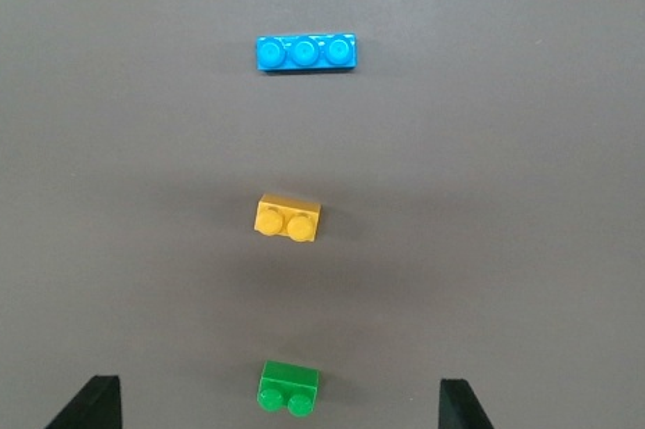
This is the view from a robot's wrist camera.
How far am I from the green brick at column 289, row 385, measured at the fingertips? Approximately 445 mm
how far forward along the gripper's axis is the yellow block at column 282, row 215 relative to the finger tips Approximately 380 mm
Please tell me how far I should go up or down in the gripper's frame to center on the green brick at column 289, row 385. 189 mm down
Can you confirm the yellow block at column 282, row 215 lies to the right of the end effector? Nope
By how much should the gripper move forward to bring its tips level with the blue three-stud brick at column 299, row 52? Approximately 350 mm
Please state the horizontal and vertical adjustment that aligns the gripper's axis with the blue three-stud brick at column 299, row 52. 7 mm to the left, then 157 mm up
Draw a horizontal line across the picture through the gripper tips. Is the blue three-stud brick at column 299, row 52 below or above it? Above
